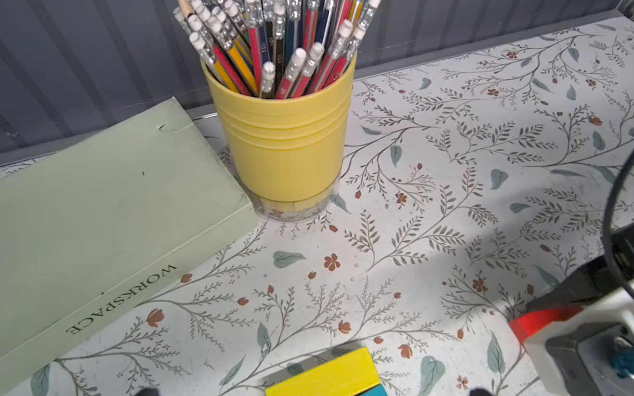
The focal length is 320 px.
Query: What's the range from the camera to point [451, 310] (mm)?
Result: 297
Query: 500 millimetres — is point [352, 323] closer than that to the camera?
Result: yes
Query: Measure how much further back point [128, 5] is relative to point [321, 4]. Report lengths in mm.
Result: 118
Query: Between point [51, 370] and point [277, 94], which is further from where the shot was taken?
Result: point [51, 370]
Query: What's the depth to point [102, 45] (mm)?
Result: 378
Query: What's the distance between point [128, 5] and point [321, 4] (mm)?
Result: 247
